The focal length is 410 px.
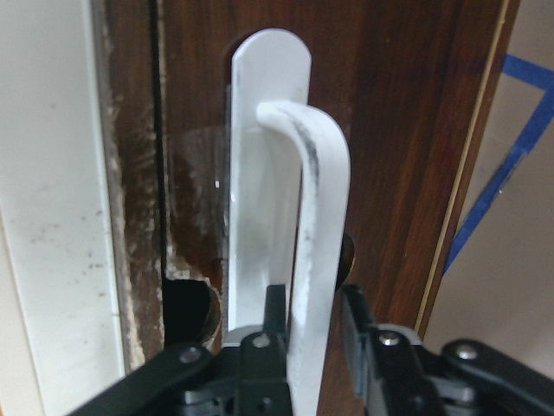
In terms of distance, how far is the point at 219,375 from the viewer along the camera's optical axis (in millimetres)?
104

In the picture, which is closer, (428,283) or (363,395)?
(363,395)

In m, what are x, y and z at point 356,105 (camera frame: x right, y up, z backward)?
(0.029, 0.041, -0.163)

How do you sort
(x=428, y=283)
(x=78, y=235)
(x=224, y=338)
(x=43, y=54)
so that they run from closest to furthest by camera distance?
(x=43, y=54) → (x=78, y=235) → (x=224, y=338) → (x=428, y=283)

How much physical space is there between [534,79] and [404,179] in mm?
86

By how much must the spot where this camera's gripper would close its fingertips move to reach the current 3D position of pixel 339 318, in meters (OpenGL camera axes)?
(0.019, -0.022, -0.059)

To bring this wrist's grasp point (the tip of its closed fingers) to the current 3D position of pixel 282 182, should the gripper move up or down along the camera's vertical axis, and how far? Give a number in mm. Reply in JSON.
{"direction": "up", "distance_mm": 47}

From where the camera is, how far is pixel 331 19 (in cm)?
13.9

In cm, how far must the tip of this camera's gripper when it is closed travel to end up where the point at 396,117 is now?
9.1

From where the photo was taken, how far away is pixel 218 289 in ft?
0.492

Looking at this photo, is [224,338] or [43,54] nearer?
[43,54]

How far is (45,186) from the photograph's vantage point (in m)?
0.110

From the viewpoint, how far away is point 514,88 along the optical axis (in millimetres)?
216

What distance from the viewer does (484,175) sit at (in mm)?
238

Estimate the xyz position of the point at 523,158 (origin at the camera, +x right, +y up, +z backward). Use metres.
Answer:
(0.130, 0.026, -0.219)

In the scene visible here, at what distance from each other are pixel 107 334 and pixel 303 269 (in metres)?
0.072

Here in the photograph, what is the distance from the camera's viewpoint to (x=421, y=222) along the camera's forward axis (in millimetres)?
231

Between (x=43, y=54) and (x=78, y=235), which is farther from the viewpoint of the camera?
(x=78, y=235)

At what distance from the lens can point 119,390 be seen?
9.0 cm

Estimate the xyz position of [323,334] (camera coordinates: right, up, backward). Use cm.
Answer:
(1.4, -4.4, -13.9)

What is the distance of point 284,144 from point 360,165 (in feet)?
0.181

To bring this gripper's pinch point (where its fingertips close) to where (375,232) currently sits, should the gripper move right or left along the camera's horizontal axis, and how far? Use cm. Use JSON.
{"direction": "right", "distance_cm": 3.5}

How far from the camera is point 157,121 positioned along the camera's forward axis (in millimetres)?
115

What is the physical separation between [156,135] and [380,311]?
0.584ft

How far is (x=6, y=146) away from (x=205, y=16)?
0.203 ft

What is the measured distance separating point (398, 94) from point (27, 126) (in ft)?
0.460

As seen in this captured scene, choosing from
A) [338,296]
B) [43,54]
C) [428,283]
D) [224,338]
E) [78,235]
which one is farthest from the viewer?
[428,283]
